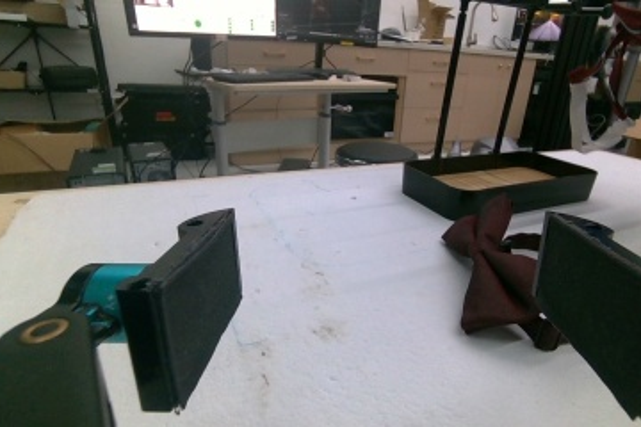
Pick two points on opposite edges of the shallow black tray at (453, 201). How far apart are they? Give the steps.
Real size ≈ 19.9 cm
Edge pixels: (405, 192), (595, 176)
Apparent size = √((595 - 405)² + (192 - 176)²) = 191 px
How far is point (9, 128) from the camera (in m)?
2.045
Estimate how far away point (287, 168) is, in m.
2.478
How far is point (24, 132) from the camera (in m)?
1.999
